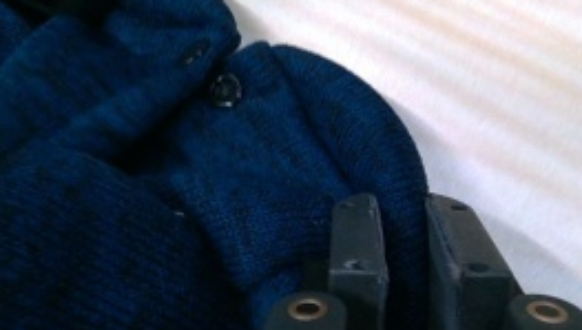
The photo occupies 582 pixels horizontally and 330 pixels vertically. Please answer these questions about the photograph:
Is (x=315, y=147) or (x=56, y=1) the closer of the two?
(x=315, y=147)

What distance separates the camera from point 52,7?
0.14 meters

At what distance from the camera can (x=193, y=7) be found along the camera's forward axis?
14.3 centimetres

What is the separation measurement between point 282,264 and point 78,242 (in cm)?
3.4

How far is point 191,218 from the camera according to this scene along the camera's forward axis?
3.81 inches

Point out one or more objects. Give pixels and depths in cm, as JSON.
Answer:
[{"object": "snap", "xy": [224, 91], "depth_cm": 12.7}]

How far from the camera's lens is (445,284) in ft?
0.24

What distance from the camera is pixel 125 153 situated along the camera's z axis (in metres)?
0.11

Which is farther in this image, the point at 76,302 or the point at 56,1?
the point at 56,1

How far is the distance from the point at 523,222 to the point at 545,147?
0.075 ft

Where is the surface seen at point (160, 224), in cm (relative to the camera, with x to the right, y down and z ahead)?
(-2.4, 1.1, 9.2)

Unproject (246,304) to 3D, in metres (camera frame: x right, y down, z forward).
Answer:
(-0.008, 0.027, 0.092)

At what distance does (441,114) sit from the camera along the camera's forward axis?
134 mm

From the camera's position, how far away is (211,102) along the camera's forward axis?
12.7 centimetres

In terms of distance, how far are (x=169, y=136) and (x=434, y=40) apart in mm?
84

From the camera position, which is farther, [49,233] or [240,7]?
[240,7]

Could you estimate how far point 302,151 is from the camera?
110 mm
